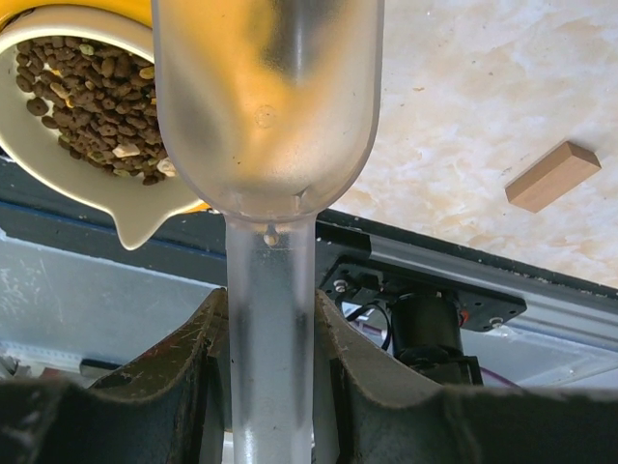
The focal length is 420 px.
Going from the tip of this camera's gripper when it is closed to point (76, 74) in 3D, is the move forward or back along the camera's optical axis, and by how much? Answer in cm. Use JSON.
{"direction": "forward", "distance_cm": 5.1}

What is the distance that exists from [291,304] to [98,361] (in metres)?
0.690

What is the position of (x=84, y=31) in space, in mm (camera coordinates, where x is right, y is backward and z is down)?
(-92, -164, -82)

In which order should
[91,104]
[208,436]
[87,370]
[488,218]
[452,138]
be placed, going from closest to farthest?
[208,436], [91,104], [452,138], [488,218], [87,370]

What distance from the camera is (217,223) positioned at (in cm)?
35.2

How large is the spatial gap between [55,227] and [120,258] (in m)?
0.064

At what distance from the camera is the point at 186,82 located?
0.098m

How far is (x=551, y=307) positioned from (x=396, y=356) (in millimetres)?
184

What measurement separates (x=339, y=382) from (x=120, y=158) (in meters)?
0.214

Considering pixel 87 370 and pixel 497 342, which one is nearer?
pixel 497 342

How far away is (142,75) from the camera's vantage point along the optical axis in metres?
0.195

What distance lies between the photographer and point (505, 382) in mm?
597

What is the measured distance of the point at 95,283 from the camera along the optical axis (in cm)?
44.7

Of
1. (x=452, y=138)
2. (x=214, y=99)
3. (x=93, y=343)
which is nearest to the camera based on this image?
(x=214, y=99)

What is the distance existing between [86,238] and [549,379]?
616 millimetres

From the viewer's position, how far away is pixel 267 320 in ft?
0.363

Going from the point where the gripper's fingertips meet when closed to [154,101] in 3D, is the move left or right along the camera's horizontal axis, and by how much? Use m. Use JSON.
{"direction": "left", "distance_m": 0.065}

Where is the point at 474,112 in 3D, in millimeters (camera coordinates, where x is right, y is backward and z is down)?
(97, -251, -70)

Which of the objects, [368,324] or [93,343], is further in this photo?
[93,343]

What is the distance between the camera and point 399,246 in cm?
38.8

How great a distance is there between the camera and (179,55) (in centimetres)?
9.8

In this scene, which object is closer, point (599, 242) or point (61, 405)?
point (61, 405)

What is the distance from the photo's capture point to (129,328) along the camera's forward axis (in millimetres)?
544

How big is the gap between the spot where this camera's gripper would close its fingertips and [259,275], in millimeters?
41

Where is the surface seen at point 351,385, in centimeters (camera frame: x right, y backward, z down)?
(0.7, -6.7, 2.4)

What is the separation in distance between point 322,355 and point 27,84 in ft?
0.731

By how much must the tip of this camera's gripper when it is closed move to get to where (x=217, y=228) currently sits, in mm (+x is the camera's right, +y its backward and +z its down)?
(-66, -209, -24)
